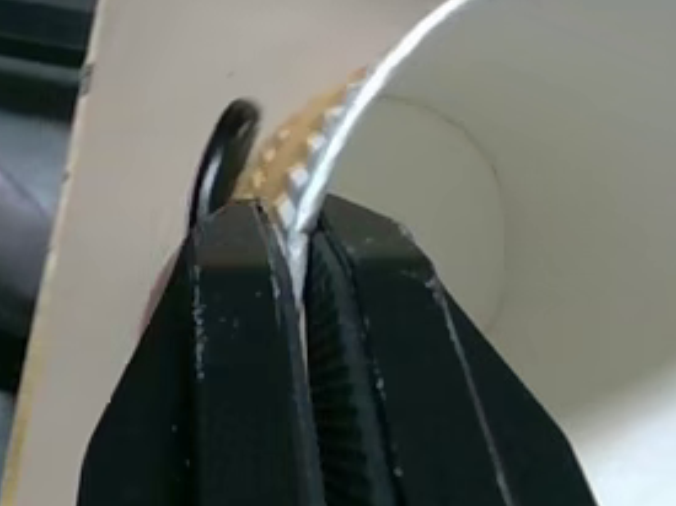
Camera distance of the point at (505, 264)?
about 17.2 centimetres

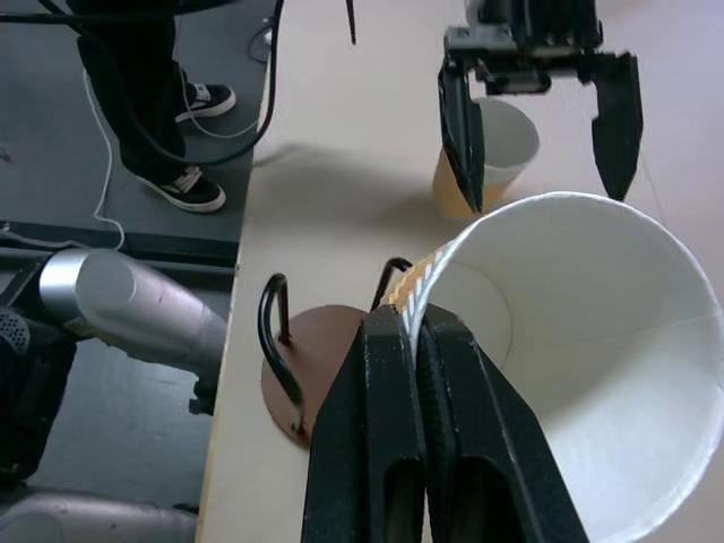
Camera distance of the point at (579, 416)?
about 12.2 centimetres

